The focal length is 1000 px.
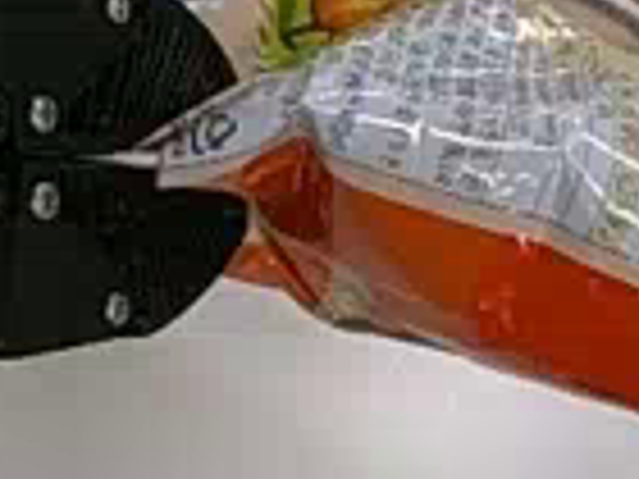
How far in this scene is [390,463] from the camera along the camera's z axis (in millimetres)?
320

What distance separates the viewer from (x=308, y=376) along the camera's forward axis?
319 mm

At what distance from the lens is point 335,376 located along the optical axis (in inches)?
12.72

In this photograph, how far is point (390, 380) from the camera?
332 millimetres
